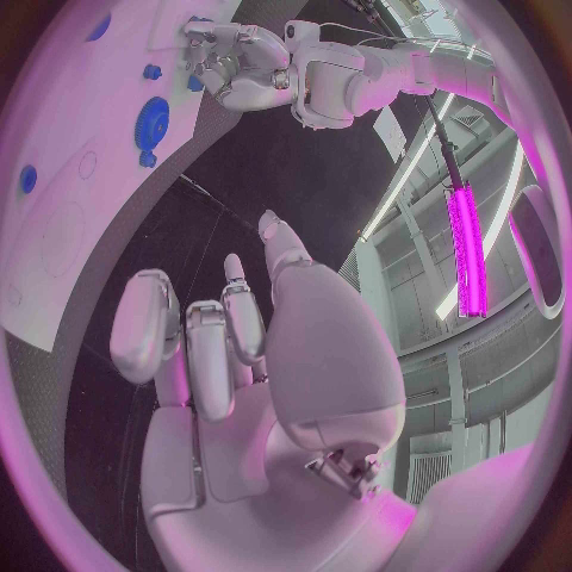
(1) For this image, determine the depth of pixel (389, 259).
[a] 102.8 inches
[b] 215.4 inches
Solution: a
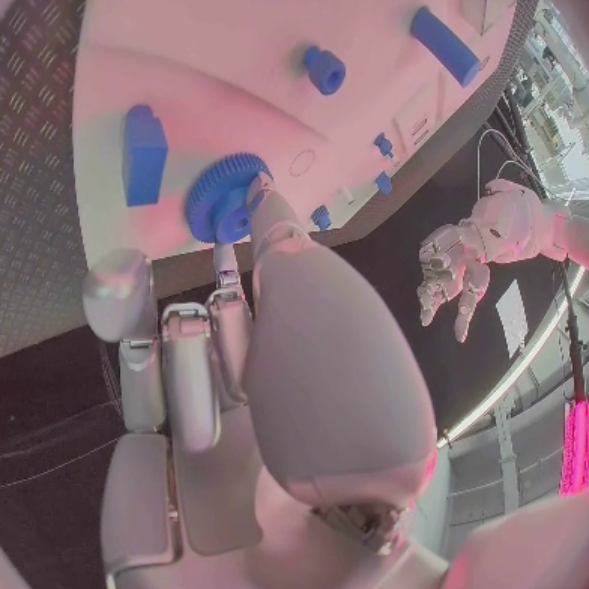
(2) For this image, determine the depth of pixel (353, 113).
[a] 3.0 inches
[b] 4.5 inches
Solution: b
